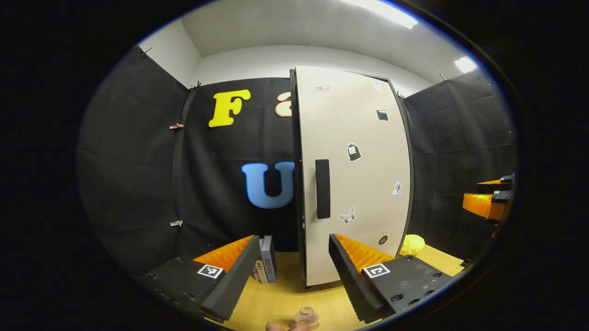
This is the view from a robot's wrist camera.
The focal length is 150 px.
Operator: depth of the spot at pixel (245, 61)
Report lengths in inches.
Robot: 35.5 inches or so.
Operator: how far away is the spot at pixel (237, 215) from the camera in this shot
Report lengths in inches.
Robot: Somewhere near 31.7 inches.
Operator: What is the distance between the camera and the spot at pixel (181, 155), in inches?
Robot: About 29.8 inches from the camera.
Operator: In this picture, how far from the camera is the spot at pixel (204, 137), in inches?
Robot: It's about 32.4 inches away.
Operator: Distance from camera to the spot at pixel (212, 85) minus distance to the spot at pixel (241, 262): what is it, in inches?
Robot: Depth difference is 30.1 inches.
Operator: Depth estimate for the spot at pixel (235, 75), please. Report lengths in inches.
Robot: 34.9 inches or so.
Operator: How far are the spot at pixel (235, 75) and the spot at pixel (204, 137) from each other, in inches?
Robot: About 24.4 inches.
